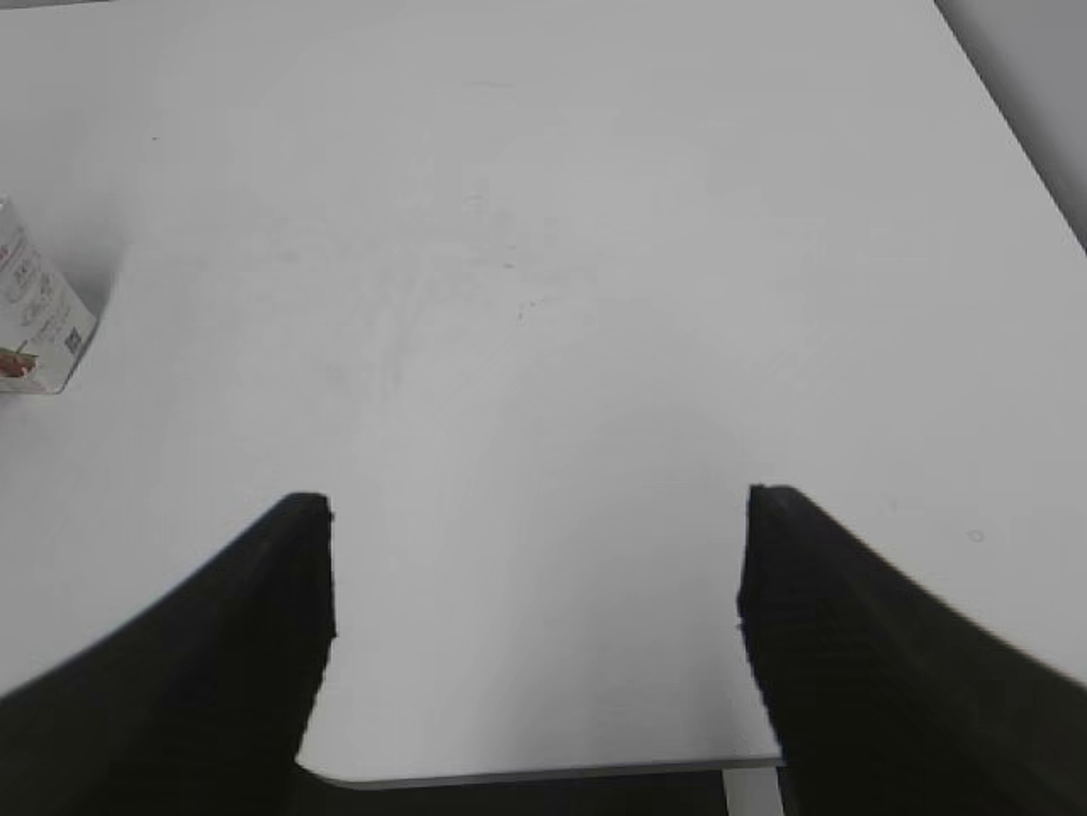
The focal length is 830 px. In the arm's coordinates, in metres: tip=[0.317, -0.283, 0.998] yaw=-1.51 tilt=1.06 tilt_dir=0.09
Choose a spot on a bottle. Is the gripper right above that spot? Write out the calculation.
Bottle: pixel (36, 313)
Where the gripper would land: (563, 814)
Offset right in the picture ~ -0.250 m
Offset up in the picture ~ 0.220 m
Picture right, in the arm's axes = (cos(yaw), sin(yaw)) = (cos(-1.51), sin(-1.51)) = (0.061, -0.998)
Picture up, in the arm's axes = (-sin(yaw), cos(yaw)) = (0.998, 0.061)
Move = offset right * picture right + offset up * picture up = -0.250 * (0.061, -0.998) + 0.220 * (0.998, 0.061) = (0.204, 0.263) m
Goal = tip + move = (0.317, -0.283) + (0.204, 0.263) = (0.521, -0.020) m
Length of the move = sqrt(0.204**2 + 0.263**2) = 0.333 m
Lined up (within 0.02 m)? 0.333 >= 0.02, so no
